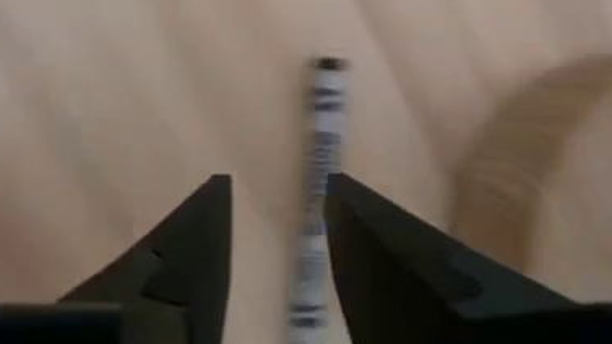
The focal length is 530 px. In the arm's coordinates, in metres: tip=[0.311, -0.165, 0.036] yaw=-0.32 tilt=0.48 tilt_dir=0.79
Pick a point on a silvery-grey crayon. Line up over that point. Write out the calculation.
Silvery-grey crayon: at (322, 132)
Where the gripper would land: (237, 175)
Error right in the picture ≈ 0.025 m
Error up in the picture ≈ 0.013 m
Picture right, in the arm's axes = (cos(yaw), sin(yaw)) = (cos(-0.32), sin(-0.32)) = (0.949, -0.315)
Picture up, in the arm's axes = (-sin(yaw), cos(yaw)) = (0.315, 0.949)
Move = error right * picture right + error up * picture up = 0.025 * (0.949, -0.315) + 0.013 * (0.315, 0.949) = (0.028, 0.004) m
Goal = tip + move = (0.311, -0.165) + (0.028, 0.004) = (0.339, -0.161) m
Length of the move = sqrt(0.028^2 + 0.004^2) = 0.028 m
Lined up before the move (within 0.02 m)? 0.028 >= 0.02, so no
